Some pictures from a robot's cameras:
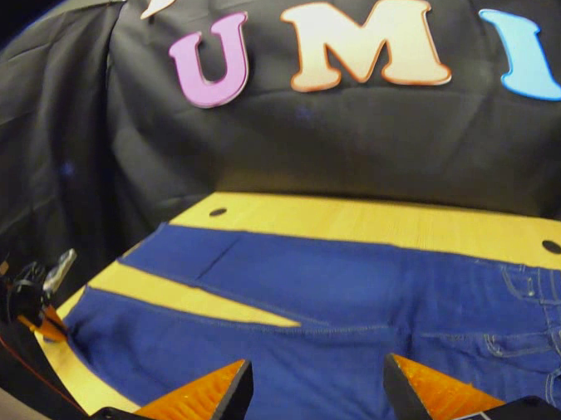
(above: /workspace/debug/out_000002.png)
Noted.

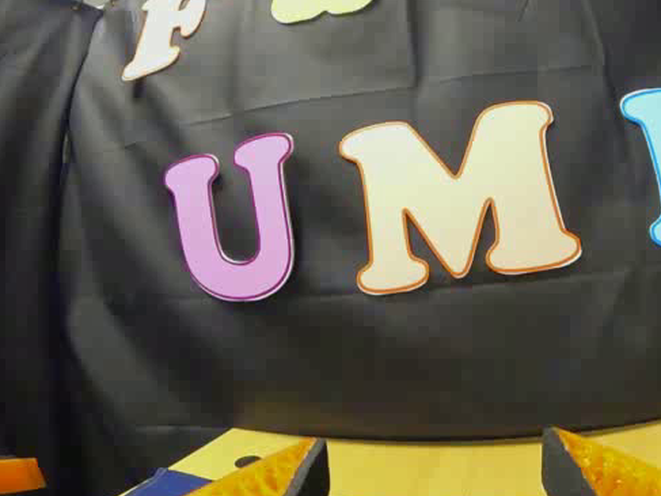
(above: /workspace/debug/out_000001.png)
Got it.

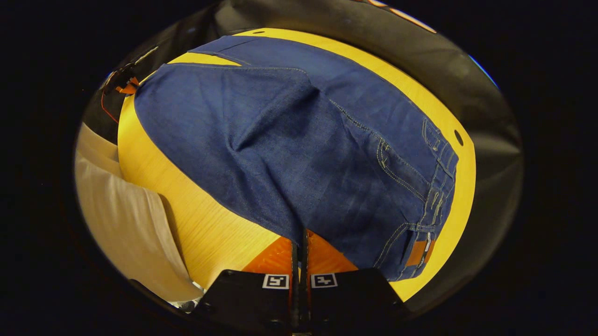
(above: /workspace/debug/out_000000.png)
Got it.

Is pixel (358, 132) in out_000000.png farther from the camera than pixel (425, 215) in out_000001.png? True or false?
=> False.
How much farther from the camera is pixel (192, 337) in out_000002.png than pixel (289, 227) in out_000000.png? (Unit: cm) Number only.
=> 17.6
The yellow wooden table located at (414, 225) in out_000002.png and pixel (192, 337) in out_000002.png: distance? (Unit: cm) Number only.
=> 44.3
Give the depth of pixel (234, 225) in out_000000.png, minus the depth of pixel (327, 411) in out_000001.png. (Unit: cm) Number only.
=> -54.6
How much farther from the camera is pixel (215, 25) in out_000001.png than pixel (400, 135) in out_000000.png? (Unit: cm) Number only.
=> 62.5
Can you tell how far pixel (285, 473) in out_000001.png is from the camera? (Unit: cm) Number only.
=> 12.0
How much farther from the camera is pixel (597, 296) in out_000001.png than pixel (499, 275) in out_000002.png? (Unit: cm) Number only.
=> 25.5
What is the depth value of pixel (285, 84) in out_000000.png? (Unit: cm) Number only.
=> 15.8
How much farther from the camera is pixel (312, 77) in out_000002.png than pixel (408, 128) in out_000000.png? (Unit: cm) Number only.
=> 34.0
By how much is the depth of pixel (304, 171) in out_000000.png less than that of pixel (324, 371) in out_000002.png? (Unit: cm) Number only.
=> 7.5
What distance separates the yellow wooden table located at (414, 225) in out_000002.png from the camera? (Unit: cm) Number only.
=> 46.6
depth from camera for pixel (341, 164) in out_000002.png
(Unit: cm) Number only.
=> 58.3
